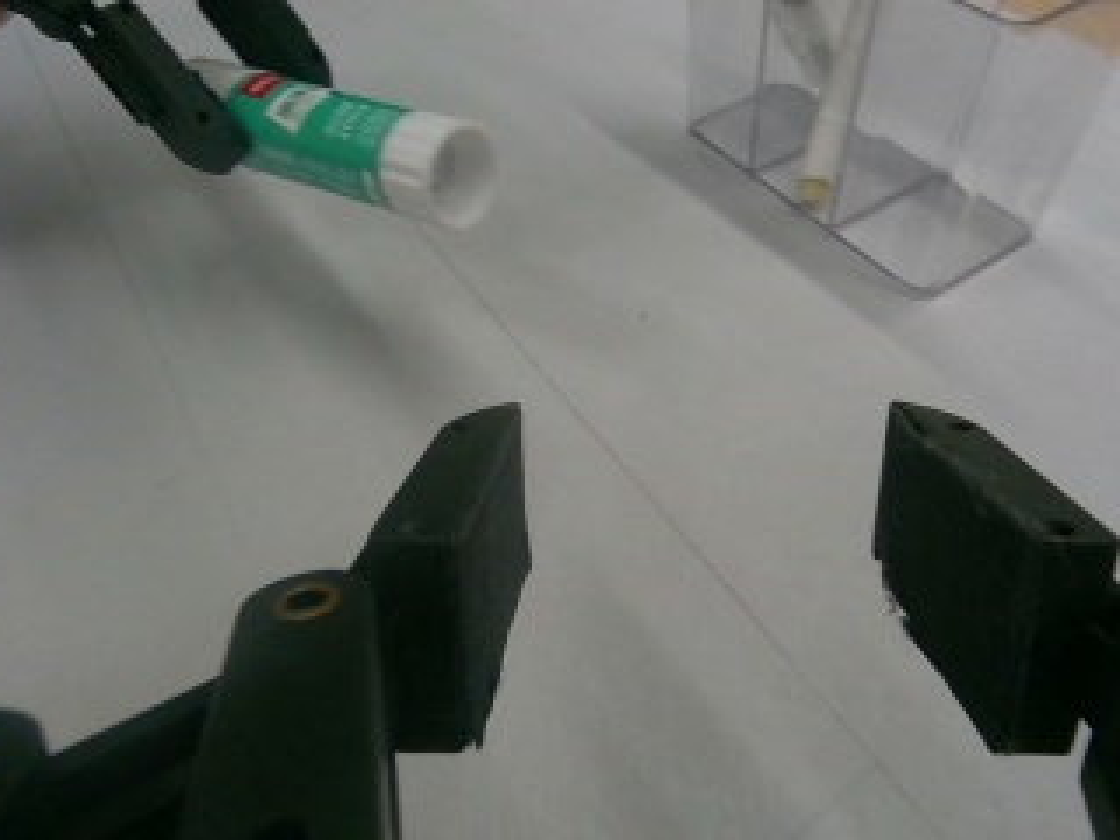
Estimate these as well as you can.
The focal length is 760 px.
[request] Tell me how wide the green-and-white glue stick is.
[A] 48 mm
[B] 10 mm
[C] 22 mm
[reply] [C] 22 mm
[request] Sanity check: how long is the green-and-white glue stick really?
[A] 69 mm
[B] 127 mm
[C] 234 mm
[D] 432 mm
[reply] [A] 69 mm
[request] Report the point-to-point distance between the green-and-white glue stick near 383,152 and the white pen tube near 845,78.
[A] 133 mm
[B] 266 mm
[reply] [A] 133 mm
